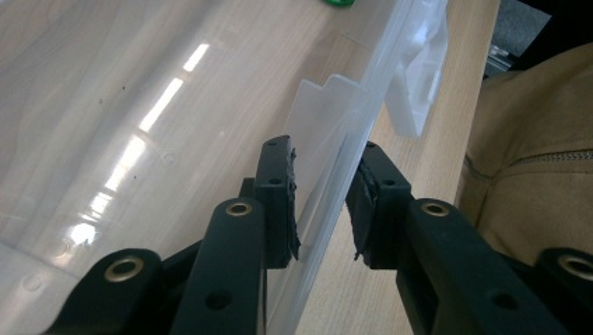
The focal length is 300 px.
What's farther from the viewpoint: pixel (x=62, y=97) or pixel (x=223, y=224)?
Answer: Pixel (x=62, y=97) is more distant.
how far away is pixel (x=18, y=172) from the camera in this shot
Answer: It's 0.154m away.
Estimate the real-world distance between pixel (x=470, y=85) and pixel (x=140, y=196).
Answer: Somewhere around 0.243m.
i need the depth for pixel (x=523, y=39)
Answer: It's about 1.191m away.
Pixel (x=470, y=85) — depth?
Answer: 0.234m or so.
distance pixel (x=579, y=144) and pixel (x=223, y=224)
Answer: 0.219m or so.
